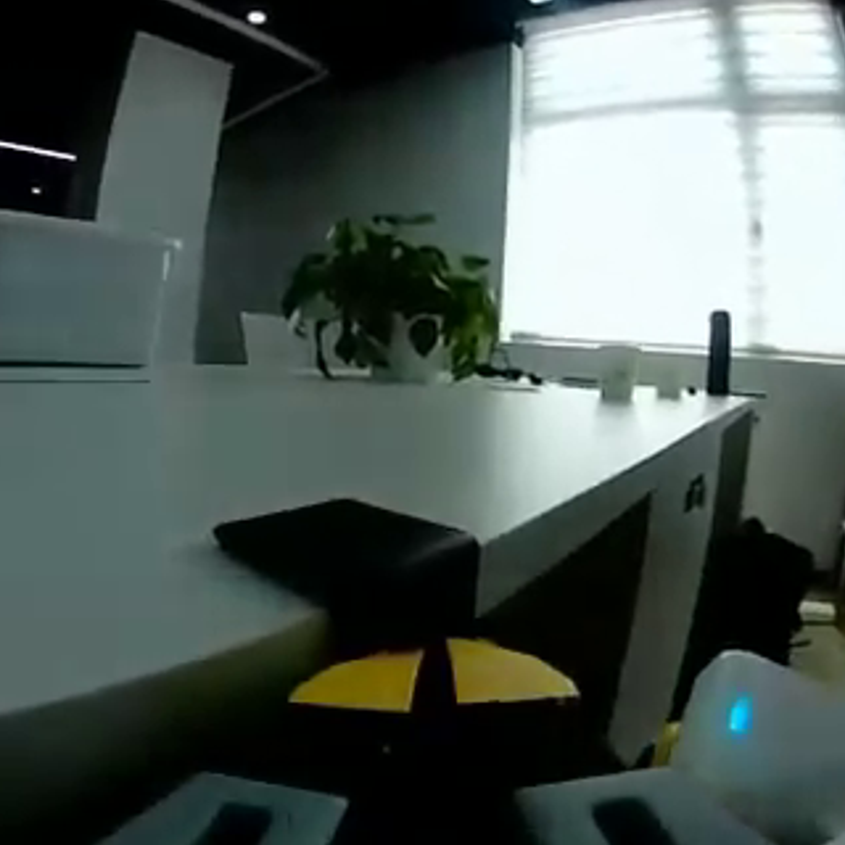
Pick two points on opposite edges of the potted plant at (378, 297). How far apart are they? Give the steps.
Actual size: about 38.9 cm
Opposite edges: (283, 297), (492, 297)
Size in the image = 492 - 283 = 209 px
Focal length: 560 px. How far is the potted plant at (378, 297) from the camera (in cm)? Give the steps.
Distance = focal length * actual size / size in the image = 560 * 38.9 / 209 = 104.2 cm
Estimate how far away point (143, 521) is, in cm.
14.5
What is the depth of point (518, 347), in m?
2.509
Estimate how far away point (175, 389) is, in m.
0.565
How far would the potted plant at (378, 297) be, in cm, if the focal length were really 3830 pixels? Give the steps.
Distance = focal length * actual size / size in the image = 3830 * 38.9 / 209 = 712.9 cm
